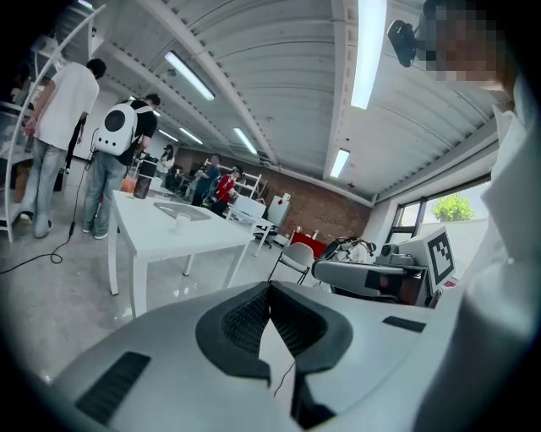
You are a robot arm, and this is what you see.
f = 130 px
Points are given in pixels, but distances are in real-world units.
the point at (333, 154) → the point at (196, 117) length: 4.20m.
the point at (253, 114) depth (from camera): 2.52m.
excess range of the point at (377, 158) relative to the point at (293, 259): 0.33m.
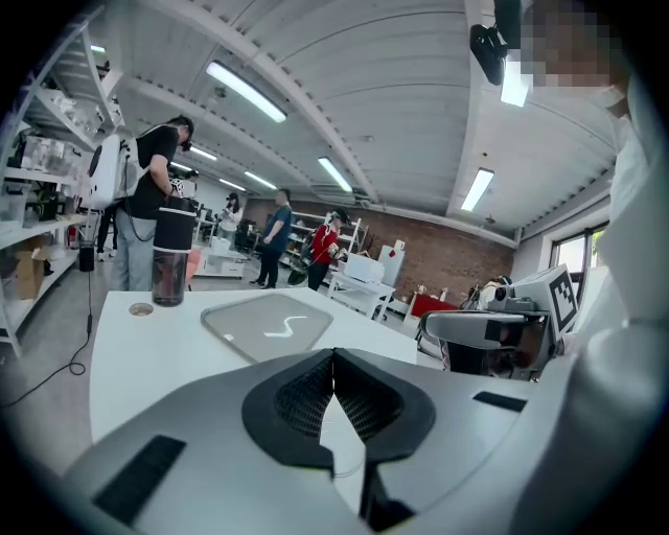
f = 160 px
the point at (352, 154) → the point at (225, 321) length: 3.34m.
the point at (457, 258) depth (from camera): 3.27m.
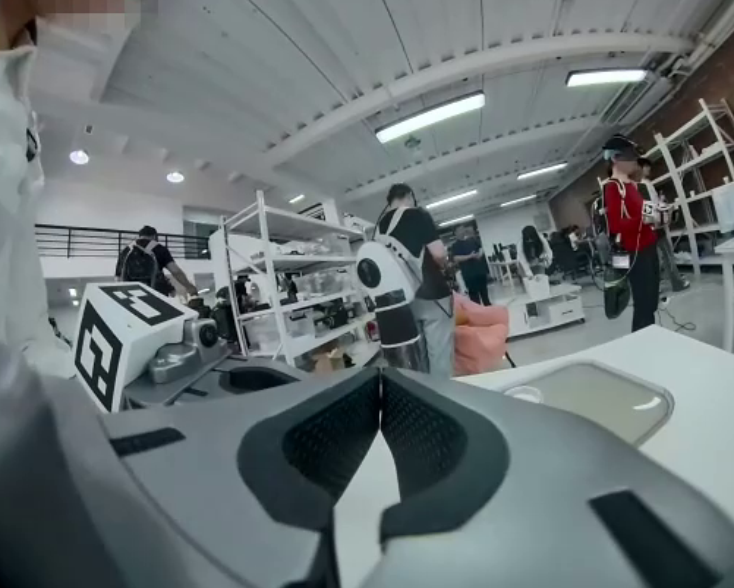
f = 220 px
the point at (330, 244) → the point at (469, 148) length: 2.87m.
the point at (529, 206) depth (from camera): 4.28m.
